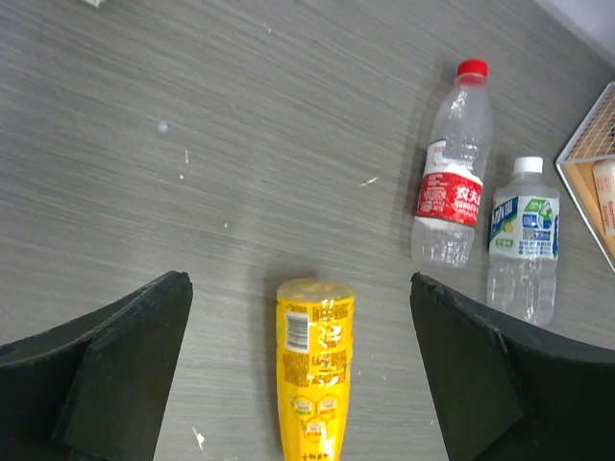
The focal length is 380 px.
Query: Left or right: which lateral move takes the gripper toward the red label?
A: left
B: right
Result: B
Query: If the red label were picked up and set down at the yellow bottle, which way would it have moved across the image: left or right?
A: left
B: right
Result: A
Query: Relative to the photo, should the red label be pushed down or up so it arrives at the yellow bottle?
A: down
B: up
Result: A
